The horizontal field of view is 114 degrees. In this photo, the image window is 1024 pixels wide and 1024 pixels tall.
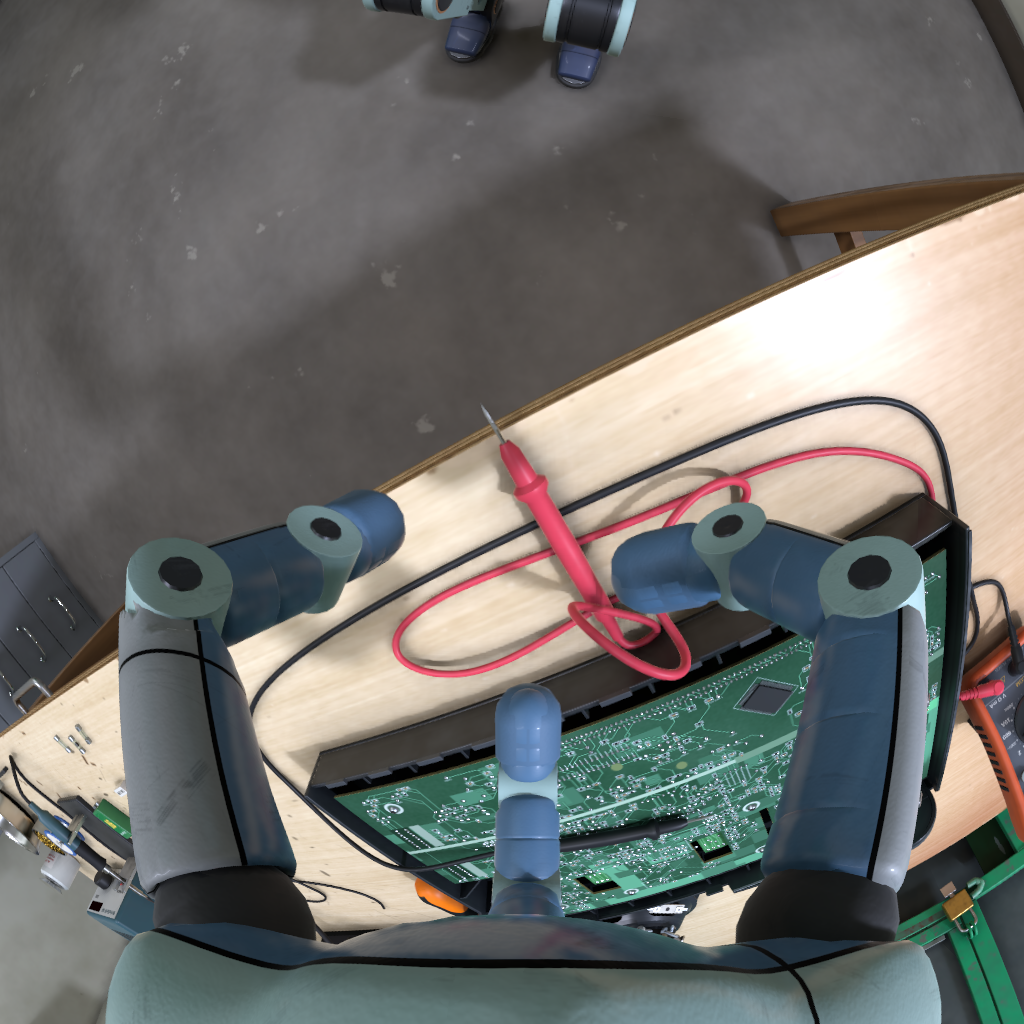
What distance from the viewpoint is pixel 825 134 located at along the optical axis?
2.215ft

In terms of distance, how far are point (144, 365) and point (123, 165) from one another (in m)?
0.466

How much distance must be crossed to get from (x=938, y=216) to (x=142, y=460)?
1.364 metres

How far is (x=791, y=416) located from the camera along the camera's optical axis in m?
0.172

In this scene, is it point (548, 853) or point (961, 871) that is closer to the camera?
point (548, 853)

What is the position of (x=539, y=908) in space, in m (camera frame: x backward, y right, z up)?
(-0.096, 0.006, -0.093)

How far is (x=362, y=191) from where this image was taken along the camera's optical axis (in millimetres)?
772

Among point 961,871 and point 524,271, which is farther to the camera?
point 524,271

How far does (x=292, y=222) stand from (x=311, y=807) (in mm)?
930

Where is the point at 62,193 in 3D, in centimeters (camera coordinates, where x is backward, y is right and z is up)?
(-70.9, -104.7, 74.2)

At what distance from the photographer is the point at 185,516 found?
1064 mm

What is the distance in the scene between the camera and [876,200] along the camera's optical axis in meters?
0.466

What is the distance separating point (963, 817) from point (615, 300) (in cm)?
93.9

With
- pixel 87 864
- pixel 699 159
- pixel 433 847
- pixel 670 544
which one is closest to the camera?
pixel 670 544

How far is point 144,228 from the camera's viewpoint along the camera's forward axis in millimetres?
773

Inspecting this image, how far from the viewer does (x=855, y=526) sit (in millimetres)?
195

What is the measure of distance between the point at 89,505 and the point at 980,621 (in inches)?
65.00

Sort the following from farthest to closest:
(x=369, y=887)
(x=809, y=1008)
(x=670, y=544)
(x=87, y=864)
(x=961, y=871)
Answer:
(x=87, y=864)
(x=961, y=871)
(x=369, y=887)
(x=670, y=544)
(x=809, y=1008)

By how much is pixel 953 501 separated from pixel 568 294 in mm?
776

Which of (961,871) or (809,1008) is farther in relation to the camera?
(961,871)

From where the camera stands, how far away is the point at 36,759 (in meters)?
0.334

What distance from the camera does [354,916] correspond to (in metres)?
0.400

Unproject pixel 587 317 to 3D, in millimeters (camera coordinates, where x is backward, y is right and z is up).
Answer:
(-869, 134, 346)
